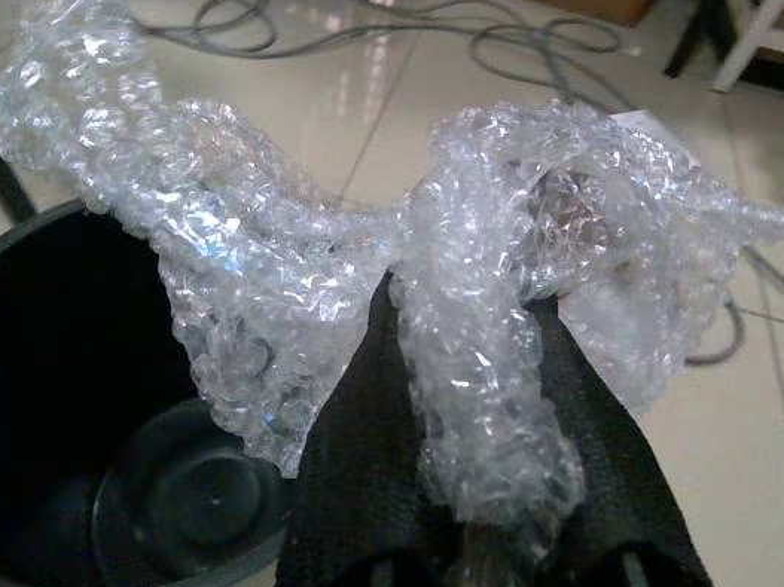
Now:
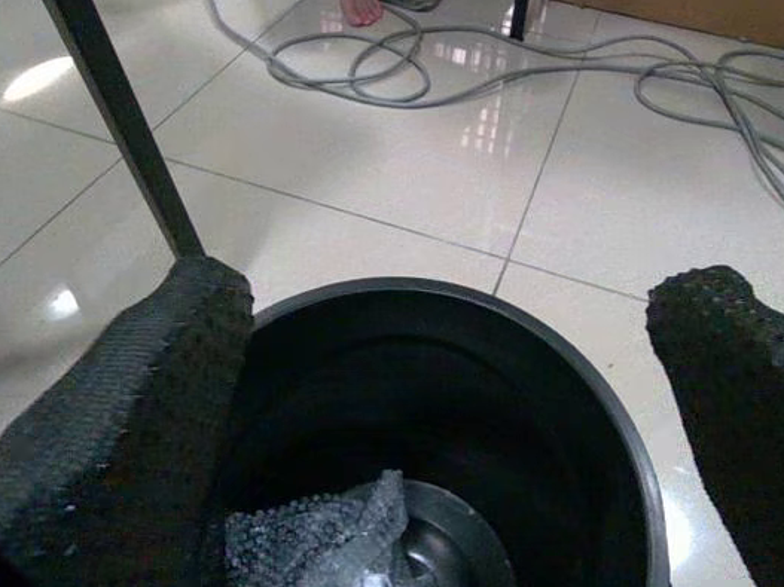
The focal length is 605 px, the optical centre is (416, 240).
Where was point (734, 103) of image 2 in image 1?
[555, 64]
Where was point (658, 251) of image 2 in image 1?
hidden
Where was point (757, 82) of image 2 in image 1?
[577, 47]
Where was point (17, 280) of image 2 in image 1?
out of view
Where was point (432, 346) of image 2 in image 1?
hidden
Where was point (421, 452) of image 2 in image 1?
hidden
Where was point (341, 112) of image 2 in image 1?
[184, 58]
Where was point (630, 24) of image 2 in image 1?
out of view
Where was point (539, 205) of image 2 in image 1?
[374, 149]
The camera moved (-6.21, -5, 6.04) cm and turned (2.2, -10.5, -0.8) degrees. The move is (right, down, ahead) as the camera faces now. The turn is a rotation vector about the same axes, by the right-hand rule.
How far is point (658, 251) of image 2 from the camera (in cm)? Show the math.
In image 1: hidden, so can't triangulate
Estimated depth ≈ 74.2 cm
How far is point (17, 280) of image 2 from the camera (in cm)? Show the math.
In image 1: out of view, so can't triangulate
Estimated depth ≈ 70.0 cm
